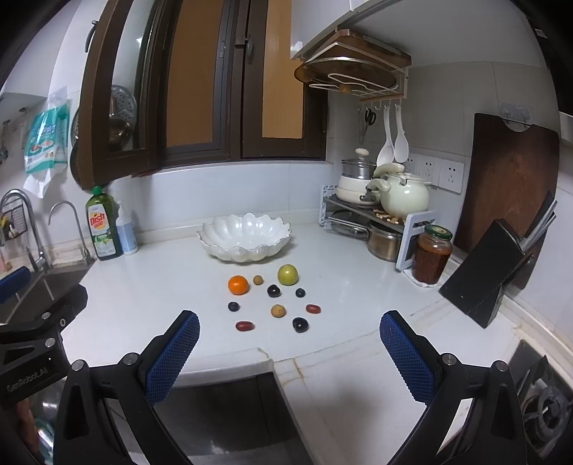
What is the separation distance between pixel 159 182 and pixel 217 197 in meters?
0.224

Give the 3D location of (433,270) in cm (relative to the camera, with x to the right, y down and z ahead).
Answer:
(37.3, 6.4, 48.3)

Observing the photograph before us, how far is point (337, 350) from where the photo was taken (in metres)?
0.339

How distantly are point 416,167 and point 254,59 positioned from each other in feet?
2.381

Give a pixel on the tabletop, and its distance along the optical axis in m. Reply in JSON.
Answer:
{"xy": [150, 304], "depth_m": 0.414}

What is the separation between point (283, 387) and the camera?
0.273 m

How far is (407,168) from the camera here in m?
0.657

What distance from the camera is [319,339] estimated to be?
36.3cm

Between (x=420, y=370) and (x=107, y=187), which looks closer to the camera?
(x=420, y=370)

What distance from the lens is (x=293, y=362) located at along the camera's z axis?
0.316 meters

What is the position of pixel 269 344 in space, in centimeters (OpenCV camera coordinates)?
(-3.5, 16.9, 35.1)

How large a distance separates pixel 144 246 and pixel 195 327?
74.8cm

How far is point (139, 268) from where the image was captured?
0.547m

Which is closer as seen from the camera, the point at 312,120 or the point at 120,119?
the point at 120,119

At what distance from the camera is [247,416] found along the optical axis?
1.022ft

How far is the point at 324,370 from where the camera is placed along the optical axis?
0.303m

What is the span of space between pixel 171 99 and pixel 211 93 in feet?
0.559

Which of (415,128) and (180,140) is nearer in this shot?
(415,128)
